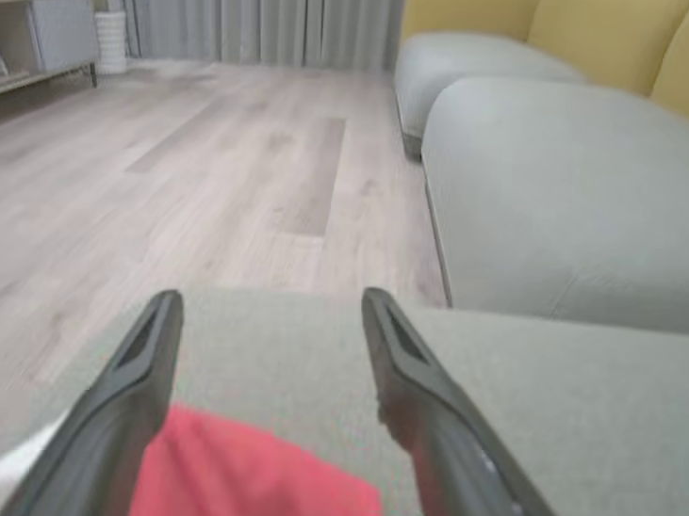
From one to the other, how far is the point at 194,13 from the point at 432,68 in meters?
2.309

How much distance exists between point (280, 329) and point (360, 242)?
0.901m

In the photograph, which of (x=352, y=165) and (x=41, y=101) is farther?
(x=41, y=101)

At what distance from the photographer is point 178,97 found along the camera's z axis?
7.773 feet

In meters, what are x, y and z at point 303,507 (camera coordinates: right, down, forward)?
(-0.017, 0.107, 0.195)

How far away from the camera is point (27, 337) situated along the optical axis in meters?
0.796

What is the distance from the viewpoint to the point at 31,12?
1.850 metres

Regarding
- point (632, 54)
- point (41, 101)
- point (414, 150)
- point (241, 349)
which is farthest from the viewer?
point (41, 101)

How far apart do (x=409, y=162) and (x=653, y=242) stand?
1242mm

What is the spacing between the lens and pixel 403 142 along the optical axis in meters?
1.970

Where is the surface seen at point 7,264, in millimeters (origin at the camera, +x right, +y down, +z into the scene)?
(-794, 13, 975)

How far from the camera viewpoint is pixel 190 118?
2.060m

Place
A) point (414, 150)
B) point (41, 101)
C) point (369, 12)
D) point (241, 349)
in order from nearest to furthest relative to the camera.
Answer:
point (241, 349)
point (414, 150)
point (41, 101)
point (369, 12)

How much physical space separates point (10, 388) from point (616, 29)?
197.2 cm

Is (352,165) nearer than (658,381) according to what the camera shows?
No

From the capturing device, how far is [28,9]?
72.46 inches

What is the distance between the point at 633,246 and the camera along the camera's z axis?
1.909 feet

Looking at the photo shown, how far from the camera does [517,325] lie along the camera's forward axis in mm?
381

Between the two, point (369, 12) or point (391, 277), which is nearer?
point (391, 277)

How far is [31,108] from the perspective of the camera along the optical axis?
2.027 metres

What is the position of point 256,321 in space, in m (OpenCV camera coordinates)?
(-0.067, 0.049, 0.348)

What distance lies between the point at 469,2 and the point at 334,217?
1709mm

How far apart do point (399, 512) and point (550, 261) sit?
0.434 m
